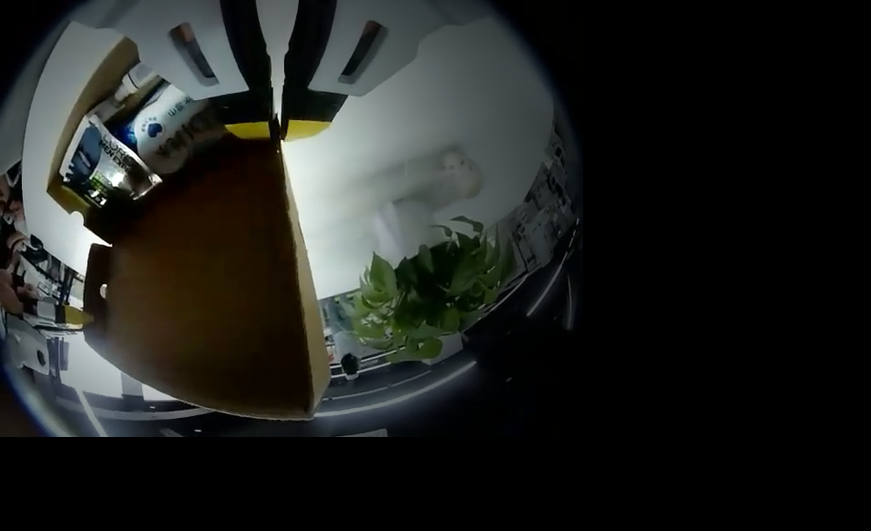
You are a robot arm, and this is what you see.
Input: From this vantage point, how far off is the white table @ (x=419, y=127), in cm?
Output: 21.4
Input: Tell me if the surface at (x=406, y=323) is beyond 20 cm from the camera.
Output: Yes
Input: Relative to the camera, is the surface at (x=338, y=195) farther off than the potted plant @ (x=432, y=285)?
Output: Yes
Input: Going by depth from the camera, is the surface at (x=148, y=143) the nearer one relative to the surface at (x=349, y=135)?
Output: Yes
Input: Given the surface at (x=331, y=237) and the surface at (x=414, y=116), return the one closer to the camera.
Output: surface at (x=414, y=116)
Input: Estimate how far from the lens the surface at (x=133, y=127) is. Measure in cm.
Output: 12.0
